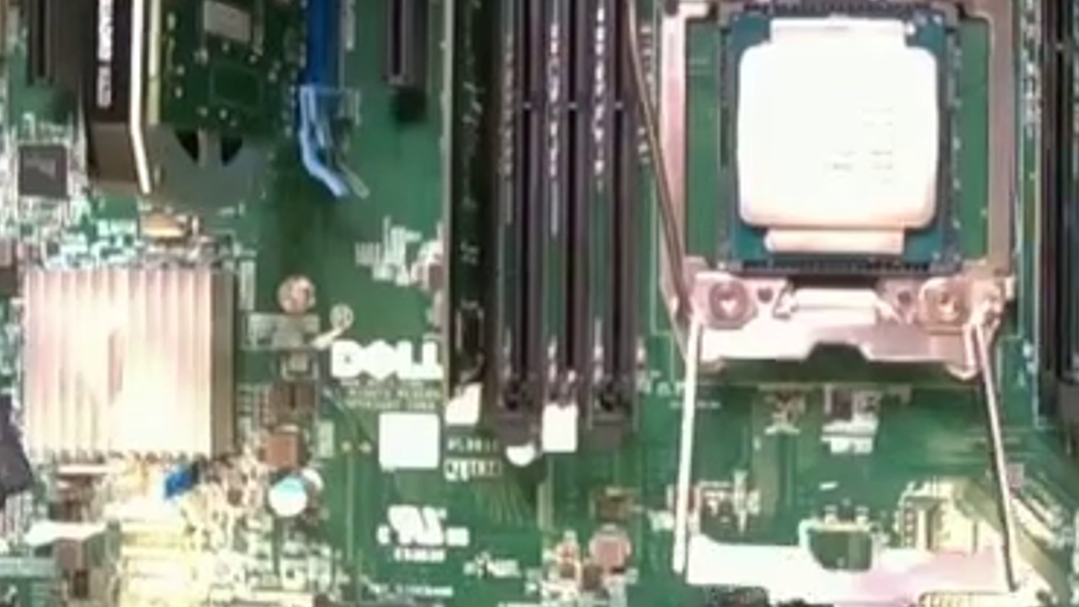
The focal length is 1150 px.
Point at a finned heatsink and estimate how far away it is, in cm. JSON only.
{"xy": [121, 360], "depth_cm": 25.2}
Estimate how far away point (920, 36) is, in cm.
24.6
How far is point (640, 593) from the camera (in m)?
0.255
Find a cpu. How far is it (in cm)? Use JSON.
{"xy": [838, 132], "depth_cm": 24.5}
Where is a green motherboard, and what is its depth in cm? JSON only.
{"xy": [389, 485], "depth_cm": 25.9}
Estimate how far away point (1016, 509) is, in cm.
24.9
